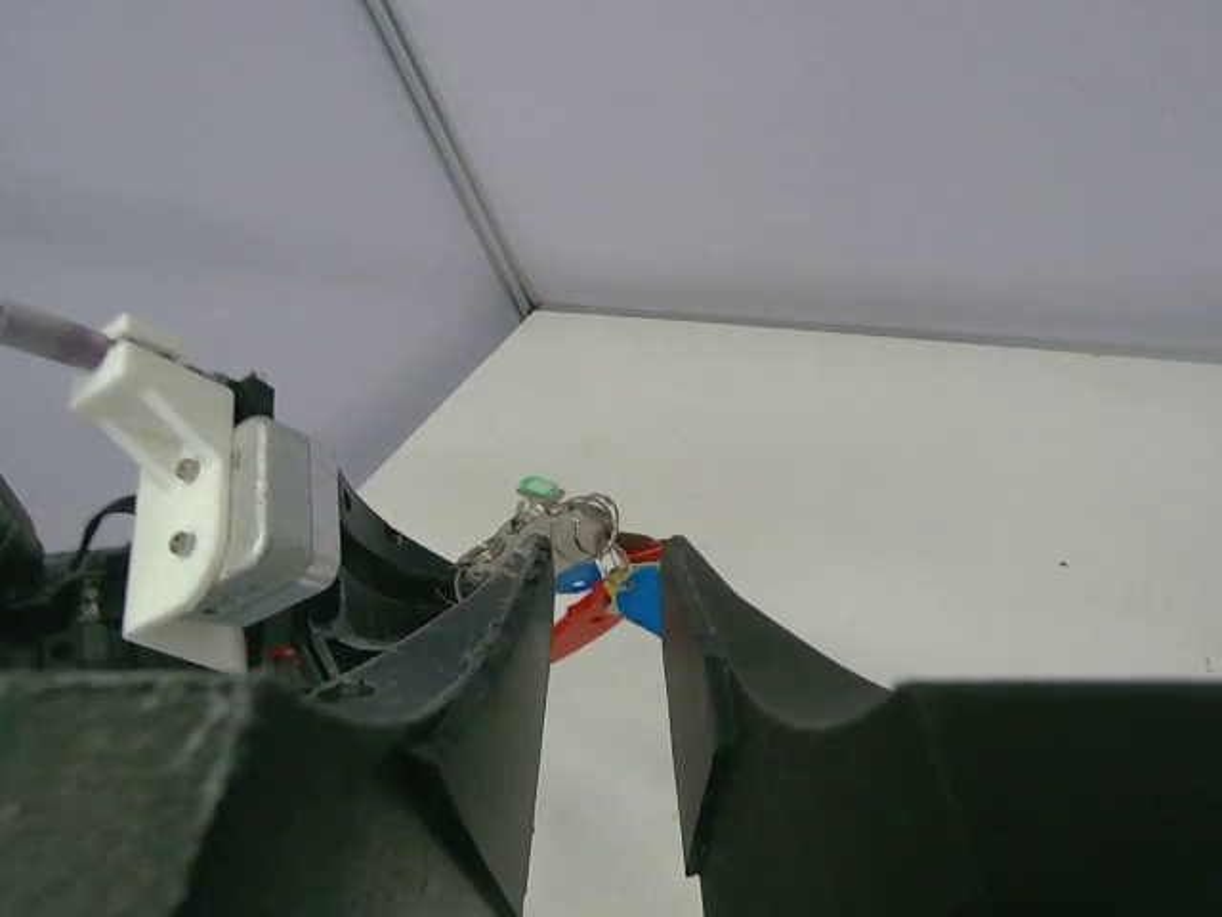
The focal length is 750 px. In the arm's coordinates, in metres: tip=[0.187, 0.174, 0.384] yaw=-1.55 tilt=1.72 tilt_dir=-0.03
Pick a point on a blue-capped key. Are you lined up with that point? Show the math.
Blue-capped key: pixel (638, 600)
Spot straight below the gripper: below the image
Error right in the image ≈ -0.026 m
Error up in the image ≈ 0.071 m
Image right, in the arm's axes = (cos(yaw), sin(yaw)) = (cos(-1.55), sin(-1.55)) = (0.021, -1.000)
Image up, in the arm's axes = (-sin(yaw), cos(yaw)) = (1.000, 0.021)
Move = error right × image right + error up × image up = -0.026 × (0.021, -1.000) + 0.071 × (1.000, 0.021) = (0.070, 0.027) m
Goal = tip + move = (0.187, 0.174) + (0.070, 0.027) = (0.257, 0.201) m
Length of the move = √(0.070² + 0.027²) = 0.075 m
Lined up (within 0.02 m)? 0.075 ≥ 0.02, so no
